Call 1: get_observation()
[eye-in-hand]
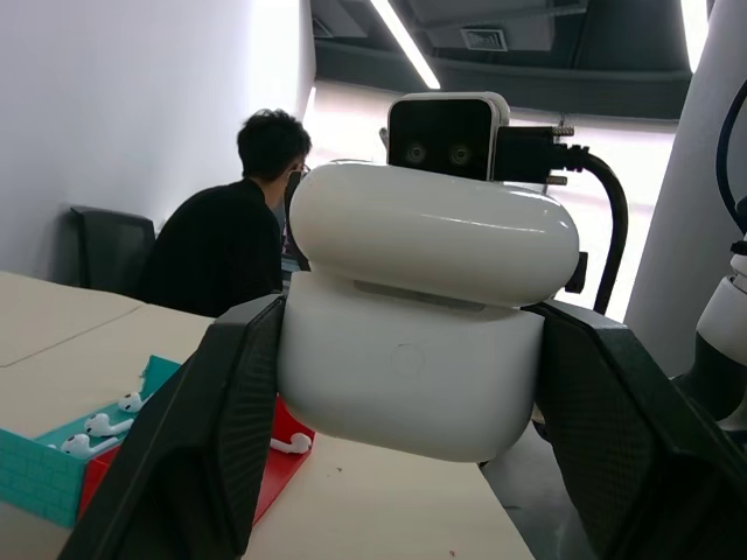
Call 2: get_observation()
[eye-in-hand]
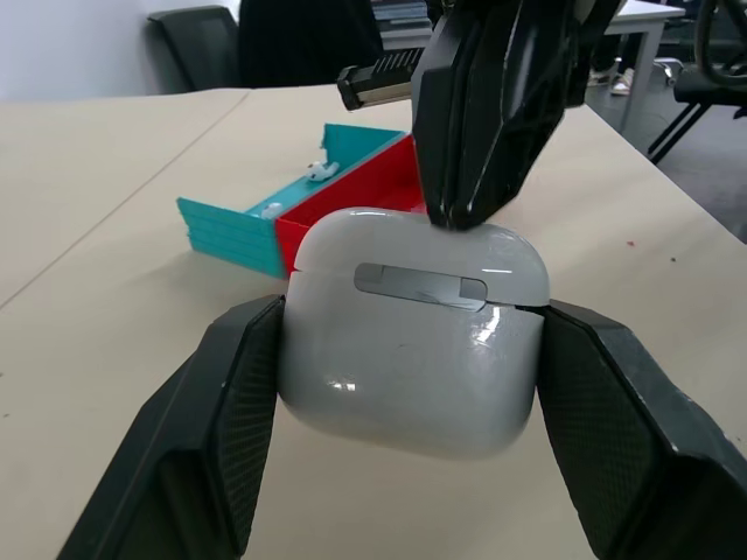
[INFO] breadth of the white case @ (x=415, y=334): 5.0 cm
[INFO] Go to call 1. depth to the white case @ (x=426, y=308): 8.6 cm
